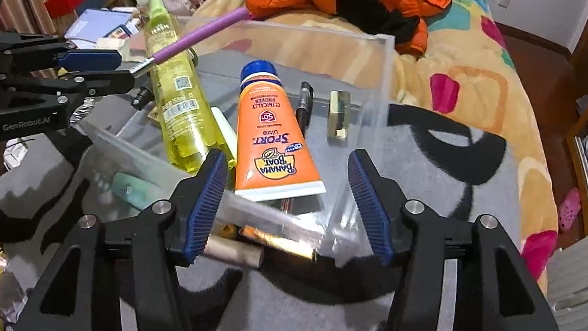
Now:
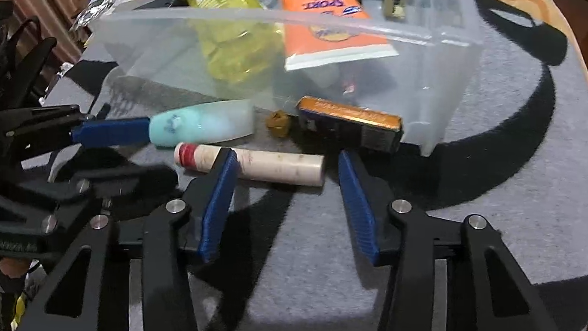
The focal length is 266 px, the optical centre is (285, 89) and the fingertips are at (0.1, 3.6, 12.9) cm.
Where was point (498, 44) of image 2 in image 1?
[425, 171]
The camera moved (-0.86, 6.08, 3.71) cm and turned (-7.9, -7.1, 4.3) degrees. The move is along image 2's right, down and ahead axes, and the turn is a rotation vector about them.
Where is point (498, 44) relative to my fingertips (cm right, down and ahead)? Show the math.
Same point in image 1: (425, 171)
Lens distortion: too large to triangulate
Estimated depth: about 13.5 cm
Right of the camera: about 14.4 cm
Down from the camera: about -3.1 cm
Offset = (right, down, depth) - fingertips = (14.4, -3.1, 13.5) - (0.1, 3.6, 12.9) = (14.3, -6.7, 0.6) cm
Between the fingers? no
